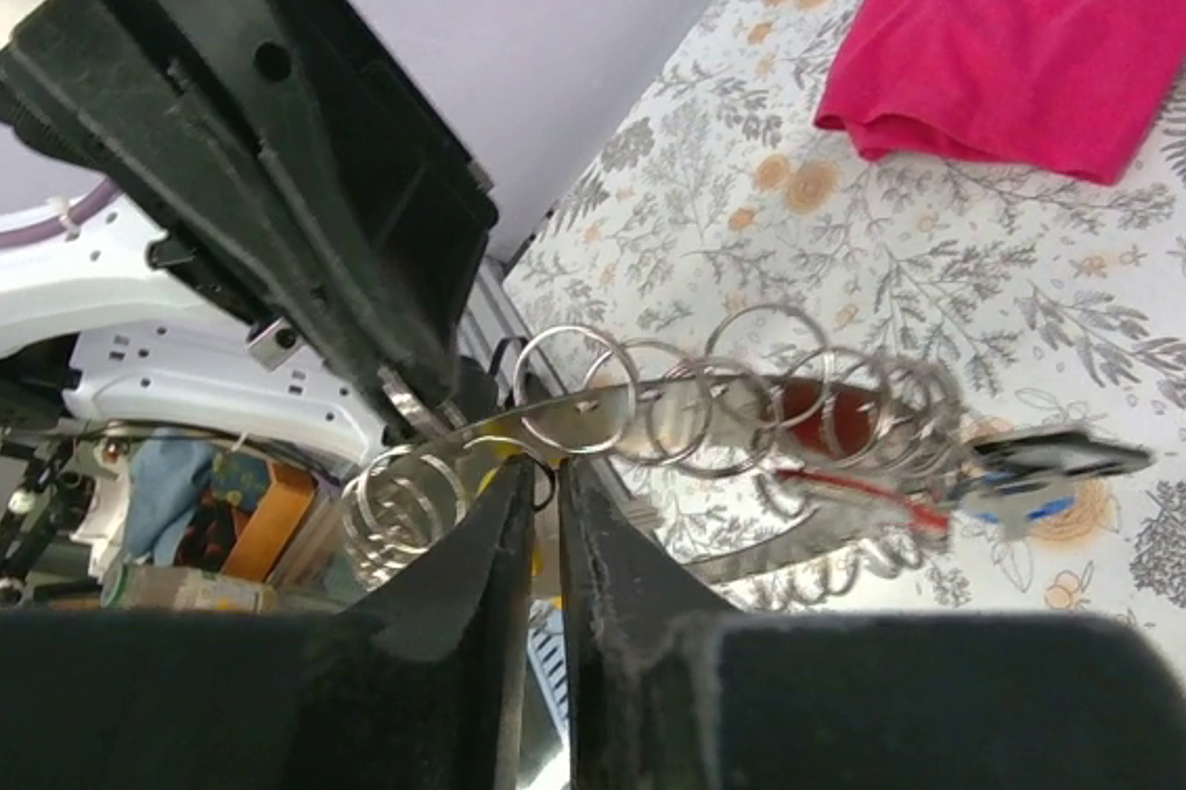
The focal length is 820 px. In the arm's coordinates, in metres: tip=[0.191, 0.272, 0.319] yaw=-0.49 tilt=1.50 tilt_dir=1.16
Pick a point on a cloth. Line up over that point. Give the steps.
Cloth: pixel (1031, 13)
Where the gripper would land: (1121, 706)
Offset right in the image ≈ 0.085 m, ignoring height (the point only appears left of the landing spot because of the viewpoint)
Offset up in the image ≈ 0.338 m
Image right, in the arm's axes = (cos(yaw), sin(yaw)) = (cos(-0.49), sin(-0.49)) = (0.882, -0.471)
Image up, in the arm's axes = (-sin(yaw), cos(yaw)) = (0.471, 0.882)
Move = offset right × image right + offset up × image up = 0.085 × (0.882, -0.471) + 0.338 × (0.471, 0.882) = (0.234, 0.258) m
Goal = tip + move = (0.191, 0.272) + (0.234, 0.258) = (0.425, 0.530) m
Length of the move = √(0.234² + 0.258²) = 0.348 m
Already lined up (within 0.02 m)? 0.348 ≥ 0.02, so no
